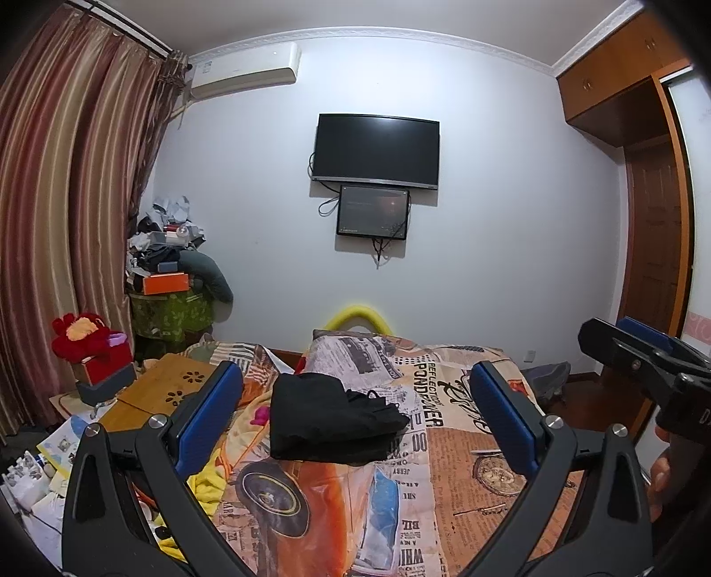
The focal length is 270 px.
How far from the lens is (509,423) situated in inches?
2.98

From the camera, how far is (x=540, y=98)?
1.292 m

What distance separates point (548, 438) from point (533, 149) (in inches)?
78.01

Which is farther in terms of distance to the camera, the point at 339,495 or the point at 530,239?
the point at 530,239

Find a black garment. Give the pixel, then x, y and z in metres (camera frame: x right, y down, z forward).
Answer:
[331,417], at (-0.047, 0.245, 0.464)

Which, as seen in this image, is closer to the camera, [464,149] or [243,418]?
[243,418]

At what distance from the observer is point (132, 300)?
1235mm

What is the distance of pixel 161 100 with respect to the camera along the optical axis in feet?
4.130

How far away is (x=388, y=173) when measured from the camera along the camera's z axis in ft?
4.689

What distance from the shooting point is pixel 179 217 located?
60.52 inches

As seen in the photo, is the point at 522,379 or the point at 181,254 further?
the point at 181,254

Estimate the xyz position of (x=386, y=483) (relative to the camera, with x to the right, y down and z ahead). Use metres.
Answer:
(0.050, 0.338, 0.375)

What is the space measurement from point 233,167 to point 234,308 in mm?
948

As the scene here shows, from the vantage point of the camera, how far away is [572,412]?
1258 mm

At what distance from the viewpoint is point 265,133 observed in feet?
4.883

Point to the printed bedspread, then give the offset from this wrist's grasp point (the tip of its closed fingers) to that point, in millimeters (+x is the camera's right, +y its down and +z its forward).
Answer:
(458,448), offset (208, 300, 330)

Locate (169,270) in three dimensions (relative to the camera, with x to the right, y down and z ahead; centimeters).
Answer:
(-101.4, -8.3, 122.2)

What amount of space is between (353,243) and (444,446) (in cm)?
127.0

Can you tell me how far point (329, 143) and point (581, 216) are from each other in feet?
5.918
